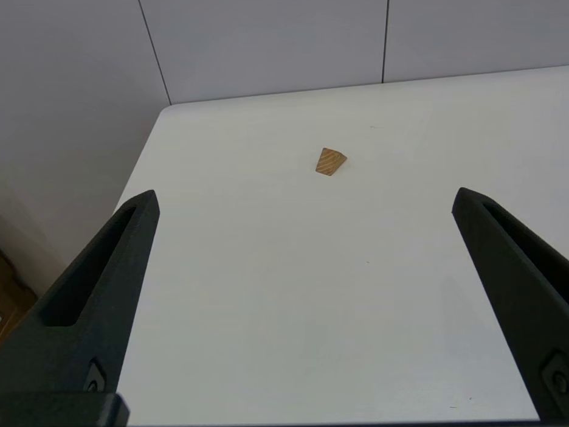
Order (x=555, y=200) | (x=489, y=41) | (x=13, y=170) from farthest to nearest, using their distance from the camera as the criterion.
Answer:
(x=13, y=170), (x=489, y=41), (x=555, y=200)

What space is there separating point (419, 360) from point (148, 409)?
229 millimetres

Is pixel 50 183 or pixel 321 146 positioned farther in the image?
pixel 50 183

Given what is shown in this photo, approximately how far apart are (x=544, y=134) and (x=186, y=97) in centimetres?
58.5

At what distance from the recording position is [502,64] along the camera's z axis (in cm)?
69.3

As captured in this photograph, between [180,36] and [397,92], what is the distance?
14.97 inches

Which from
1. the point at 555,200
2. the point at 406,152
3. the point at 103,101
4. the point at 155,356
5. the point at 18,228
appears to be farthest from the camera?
the point at 18,228

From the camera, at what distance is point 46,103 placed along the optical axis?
72.9 cm

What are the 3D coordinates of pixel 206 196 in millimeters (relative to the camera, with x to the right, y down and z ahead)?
(-102, -23, 516)

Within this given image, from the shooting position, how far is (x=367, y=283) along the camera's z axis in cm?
39.2

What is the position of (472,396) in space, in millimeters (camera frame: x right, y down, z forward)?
(147, 143, 303)

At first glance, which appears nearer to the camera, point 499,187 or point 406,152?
point 499,187

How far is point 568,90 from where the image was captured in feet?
2.09

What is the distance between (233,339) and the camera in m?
0.36

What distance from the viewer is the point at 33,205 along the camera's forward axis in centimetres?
89.1

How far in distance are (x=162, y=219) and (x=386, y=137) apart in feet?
1.12

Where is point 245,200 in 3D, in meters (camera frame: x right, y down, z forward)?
(-0.050, -0.017, 0.503)

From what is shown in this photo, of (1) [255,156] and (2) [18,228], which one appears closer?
(1) [255,156]

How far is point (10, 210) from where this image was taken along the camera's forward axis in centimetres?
98.9

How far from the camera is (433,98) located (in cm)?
65.6

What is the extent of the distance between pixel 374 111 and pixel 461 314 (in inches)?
15.14

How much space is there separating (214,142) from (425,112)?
13.33 inches

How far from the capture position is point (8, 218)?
1004mm
